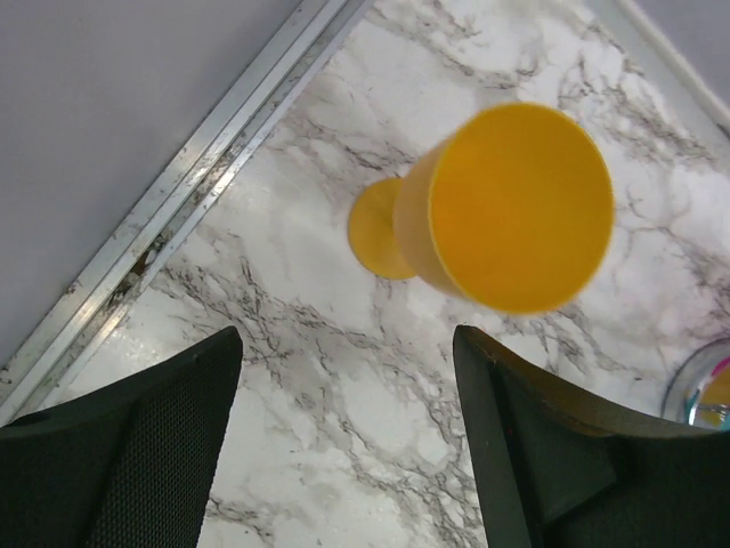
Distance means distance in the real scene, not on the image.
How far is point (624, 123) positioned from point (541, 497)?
15.05 inches

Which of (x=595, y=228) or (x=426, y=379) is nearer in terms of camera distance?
(x=595, y=228)

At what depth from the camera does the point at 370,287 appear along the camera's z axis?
13.21 inches

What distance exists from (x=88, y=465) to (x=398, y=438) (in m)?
0.311

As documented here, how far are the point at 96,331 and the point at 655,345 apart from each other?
458 millimetres

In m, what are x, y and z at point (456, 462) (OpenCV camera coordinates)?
(0.072, 0.150, 0.367)

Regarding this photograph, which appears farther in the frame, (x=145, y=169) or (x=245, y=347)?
(x=245, y=347)

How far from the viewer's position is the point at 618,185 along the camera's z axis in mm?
373

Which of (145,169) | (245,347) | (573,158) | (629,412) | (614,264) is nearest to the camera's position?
(629,412)

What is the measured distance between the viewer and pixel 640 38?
36.4 centimetres

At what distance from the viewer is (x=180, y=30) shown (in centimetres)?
20.1

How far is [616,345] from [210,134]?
0.373 m

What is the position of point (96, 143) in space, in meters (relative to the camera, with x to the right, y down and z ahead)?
(-0.130, -0.065, 0.212)

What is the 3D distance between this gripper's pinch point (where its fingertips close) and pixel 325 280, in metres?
0.181

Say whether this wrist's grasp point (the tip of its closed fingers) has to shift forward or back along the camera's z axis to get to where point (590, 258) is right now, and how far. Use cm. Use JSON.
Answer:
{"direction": "forward", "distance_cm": 3.7}

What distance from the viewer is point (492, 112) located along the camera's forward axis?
0.170 metres

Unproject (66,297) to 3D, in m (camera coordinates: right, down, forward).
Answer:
(-0.219, 0.013, 0.321)

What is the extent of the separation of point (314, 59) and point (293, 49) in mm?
16

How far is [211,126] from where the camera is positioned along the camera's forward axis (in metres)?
0.313

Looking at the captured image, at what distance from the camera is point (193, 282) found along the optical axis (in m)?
0.308

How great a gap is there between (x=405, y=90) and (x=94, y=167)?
0.211 metres

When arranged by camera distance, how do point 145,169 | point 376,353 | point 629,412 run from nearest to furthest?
point 629,412 → point 145,169 → point 376,353

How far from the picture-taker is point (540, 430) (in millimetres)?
78

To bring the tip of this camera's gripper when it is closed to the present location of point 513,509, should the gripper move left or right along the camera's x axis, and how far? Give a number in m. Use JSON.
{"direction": "right", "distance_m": 0.037}

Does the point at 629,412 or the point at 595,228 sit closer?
the point at 629,412

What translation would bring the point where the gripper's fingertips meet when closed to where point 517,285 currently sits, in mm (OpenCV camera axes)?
(73, -16, 49)

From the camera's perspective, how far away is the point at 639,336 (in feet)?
1.290
